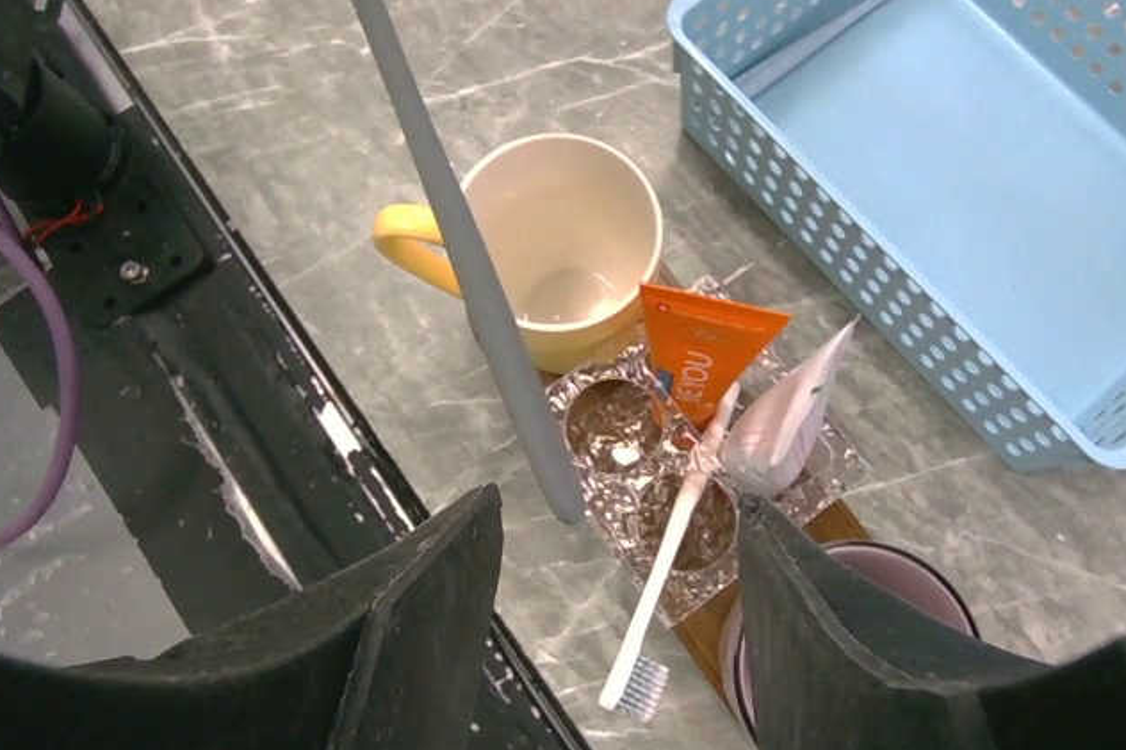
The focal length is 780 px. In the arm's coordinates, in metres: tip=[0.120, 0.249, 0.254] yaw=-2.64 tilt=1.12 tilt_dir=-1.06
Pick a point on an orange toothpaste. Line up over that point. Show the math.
Orange toothpaste: at (702, 360)
Spot straight below the gripper: (640, 555)
Gap right in the picture ≈ 0.023 m
Gap up in the picture ≈ 0.064 m
Picture right, in the arm's axes = (cos(yaw), sin(yaw)) = (cos(-2.64), sin(-2.64)) = (-0.877, -0.481)
Picture up, in the arm's axes = (-sin(yaw), cos(yaw)) = (0.481, -0.877)
Move = gap right × picture right + gap up × picture up = 0.023 × (-0.877, -0.481) + 0.064 × (0.481, -0.877) = (0.011, -0.067) m
Target = tip + move = (0.120, 0.249) + (0.011, -0.067) = (0.131, 0.182) m
Distance to move = √(0.011² + (-0.067)²) = 0.068 m
Already lined up (within 0.02 m)? 0.068 ≥ 0.02, so no
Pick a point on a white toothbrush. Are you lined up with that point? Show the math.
White toothbrush: at (669, 556)
Spot straight below the gripper: (640, 555)
Gap right in the picture ≈ 0.011 m
Gap up in the picture ≈ -0.001 m
Picture right, in the arm's axes = (cos(yaw), sin(yaw)) = (cos(-2.64), sin(-2.64)) = (-0.877, -0.481)
Picture up, in the arm's axes = (-sin(yaw), cos(yaw)) = (0.481, -0.877)
Move = gap right × picture right + gap up × picture up = 0.011 × (-0.877, -0.481) + (-0.001) × (0.481, -0.877) = (-0.010, -0.004) m
Target = tip + move = (0.120, 0.249) + (-0.010, -0.004) = (0.110, 0.245) m
Distance to move = √((-0.010)² + (-0.004)²) = 0.011 m
Lined up (within 0.02 m)? 0.011 < 0.02, so yes
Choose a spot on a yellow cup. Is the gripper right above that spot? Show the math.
Yellow cup: at (562, 244)
Spot straight below the gripper: (640, 555)
Gap right in the picture ≈ -0.039 m
Gap up in the picture ≈ 0.147 m
Picture right, in the arm's axes = (cos(yaw), sin(yaw)) = (cos(-2.64), sin(-2.64)) = (-0.877, -0.481)
Picture up, in the arm's axes = (-sin(yaw), cos(yaw)) = (0.481, -0.877)
Move = gap right × picture right + gap up × picture up = -0.039 × (-0.877, -0.481) + 0.147 × (0.481, -0.877) = (0.105, -0.110) m
Target = tip + move = (0.120, 0.249) + (0.105, -0.110) = (0.225, 0.139) m
Distance to move = √(0.105² + (-0.110)²) = 0.152 m
Lined up (within 0.02 m)? 0.152 ≥ 0.02, so no
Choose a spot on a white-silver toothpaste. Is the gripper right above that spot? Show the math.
White-silver toothpaste: at (784, 423)
Spot straight below the gripper: (640, 555)
Gap right in the picture ≈ 0.044 m
Gap up in the picture ≈ 0.032 m
Picture right, in the arm's axes = (cos(yaw), sin(yaw)) = (cos(-2.64), sin(-2.64)) = (-0.877, -0.481)
Picture up, in the arm's axes = (-sin(yaw), cos(yaw)) = (0.481, -0.877)
Move = gap right × picture right + gap up × picture up = 0.044 × (-0.877, -0.481) + 0.032 × (0.481, -0.877) = (-0.023, -0.049) m
Target = tip + move = (0.120, 0.249) + (-0.023, -0.049) = (0.097, 0.200) m
Distance to move = √((-0.023)² + (-0.049)²) = 0.054 m
Lined up (within 0.02 m)? 0.054 ≥ 0.02, so no
